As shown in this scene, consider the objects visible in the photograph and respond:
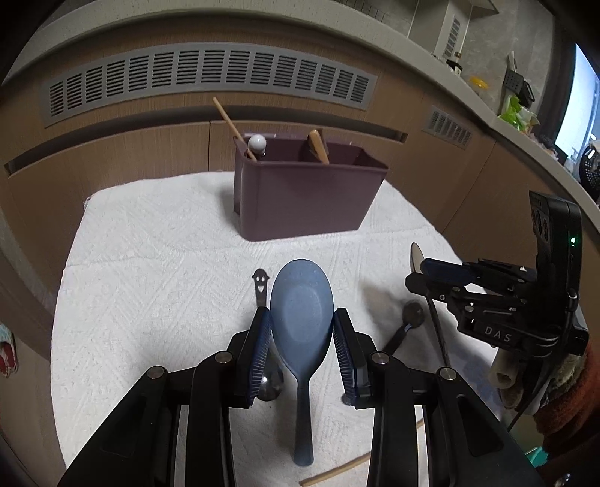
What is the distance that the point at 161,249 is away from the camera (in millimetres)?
231

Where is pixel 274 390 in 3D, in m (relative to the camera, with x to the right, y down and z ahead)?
(-0.022, 0.112, 0.163)

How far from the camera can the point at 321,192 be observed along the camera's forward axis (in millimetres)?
255

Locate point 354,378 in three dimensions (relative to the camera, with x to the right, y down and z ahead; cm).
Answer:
(1.8, 4.3, 6.9)

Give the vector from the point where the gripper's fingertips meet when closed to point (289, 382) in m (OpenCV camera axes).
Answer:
(-0.009, 0.073, 0.041)

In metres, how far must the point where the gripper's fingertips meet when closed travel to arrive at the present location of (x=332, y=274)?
0.141

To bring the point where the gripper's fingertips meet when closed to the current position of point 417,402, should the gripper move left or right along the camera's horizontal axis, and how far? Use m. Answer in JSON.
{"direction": "right", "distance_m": 0.041}

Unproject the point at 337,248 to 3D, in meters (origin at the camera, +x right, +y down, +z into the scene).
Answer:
(0.048, -0.007, 0.300)

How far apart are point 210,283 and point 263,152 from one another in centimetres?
16.0

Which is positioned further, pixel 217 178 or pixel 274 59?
pixel 217 178

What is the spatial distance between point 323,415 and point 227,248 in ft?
0.655

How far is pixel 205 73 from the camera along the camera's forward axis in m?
0.236

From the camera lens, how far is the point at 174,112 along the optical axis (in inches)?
10.45

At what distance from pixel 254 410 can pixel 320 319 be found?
107 millimetres

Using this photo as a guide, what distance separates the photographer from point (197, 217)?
0.281 meters

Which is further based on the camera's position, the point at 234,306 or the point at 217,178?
the point at 217,178

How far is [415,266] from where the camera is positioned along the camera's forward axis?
196 mm

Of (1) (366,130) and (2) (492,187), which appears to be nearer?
(1) (366,130)

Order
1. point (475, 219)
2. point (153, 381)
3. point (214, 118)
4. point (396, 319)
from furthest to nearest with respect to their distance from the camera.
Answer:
point (475, 219) > point (214, 118) > point (396, 319) > point (153, 381)

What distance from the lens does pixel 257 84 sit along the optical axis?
282 millimetres

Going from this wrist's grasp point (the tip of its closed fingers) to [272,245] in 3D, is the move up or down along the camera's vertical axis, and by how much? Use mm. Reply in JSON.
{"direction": "up", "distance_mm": 44}

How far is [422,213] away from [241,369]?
2.795 feet

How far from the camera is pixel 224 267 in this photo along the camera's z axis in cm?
23.7

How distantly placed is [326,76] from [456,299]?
380 mm

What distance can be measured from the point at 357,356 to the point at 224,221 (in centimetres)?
25.4

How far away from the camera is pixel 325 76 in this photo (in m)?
0.306

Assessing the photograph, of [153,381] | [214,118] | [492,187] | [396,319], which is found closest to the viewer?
[153,381]
